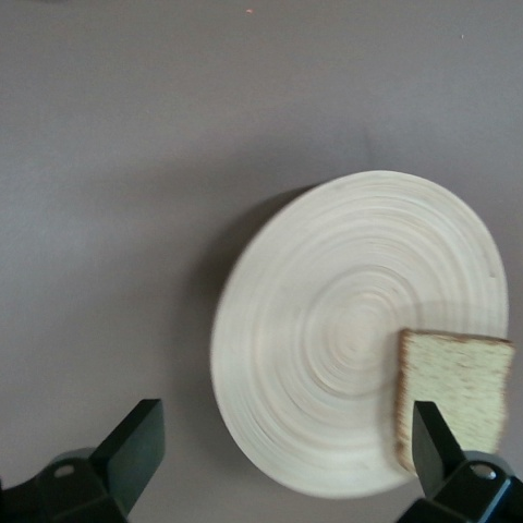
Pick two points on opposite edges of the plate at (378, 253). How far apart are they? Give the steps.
Physical size ≈ 29.7 cm
Opposite edges: (259, 468), (444, 189)
Apparent size = √((444 - 259)² + (468 - 189)²) = 335 px
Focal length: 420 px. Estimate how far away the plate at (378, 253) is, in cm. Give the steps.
Depth = focal length × physical size / apparent size = 420 × 29.7 / 335 = 37.2 cm
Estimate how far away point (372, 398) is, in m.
0.430
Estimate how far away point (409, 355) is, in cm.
41.0
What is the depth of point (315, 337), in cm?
39.4
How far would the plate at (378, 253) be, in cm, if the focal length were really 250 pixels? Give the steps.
Depth = focal length × physical size / apparent size = 250 × 29.7 / 335 = 22.2 cm
